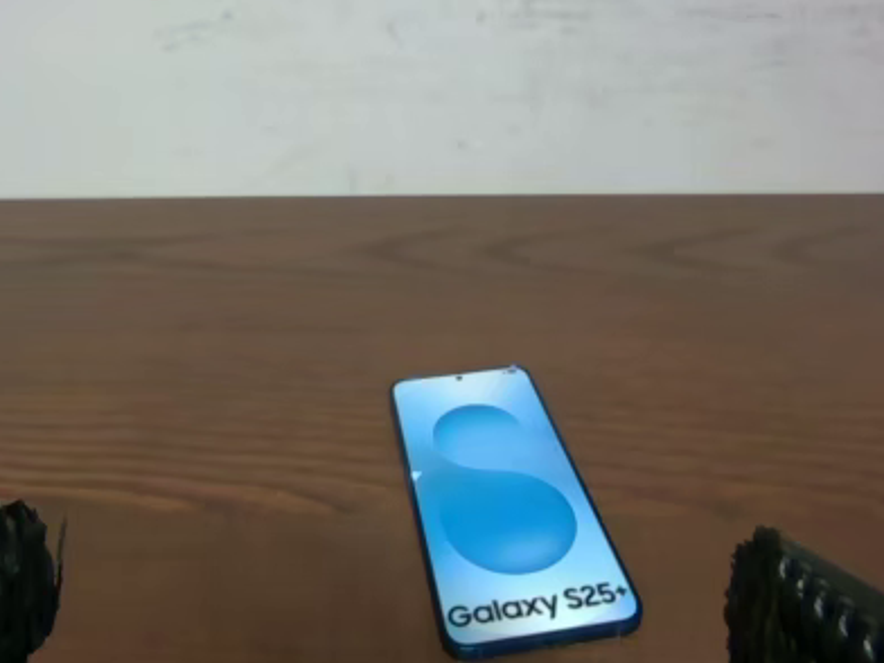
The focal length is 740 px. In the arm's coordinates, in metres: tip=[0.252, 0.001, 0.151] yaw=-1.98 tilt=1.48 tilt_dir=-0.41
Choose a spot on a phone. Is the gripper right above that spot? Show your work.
Phone: at (533, 589)
Going straight down, the gripper lands: below the picture
Gap right in the picture ≈ 0.050 m
Gap up in the picture ≈ 0.118 m
Picture right, in the arm's axes = (cos(yaw), sin(yaw)) = (cos(-1.98), sin(-1.98)) = (-0.398, -0.917)
Picture up, in the arm's axes = (-sin(yaw), cos(yaw)) = (0.917, -0.398)
Move = gap right * picture right + gap up * picture up = 0.050 * (-0.398, -0.917) + 0.118 * (0.917, -0.398) = (0.088, -0.093) m
Target = tip + move = (0.252, 0.001) + (0.088, -0.093) = (0.340, -0.092) m
Length of the move = sqrt(0.088^2 + (-0.093)^2) = 0.128 m
Lined up (within 0.02 m)? 0.128 >= 0.02, so no
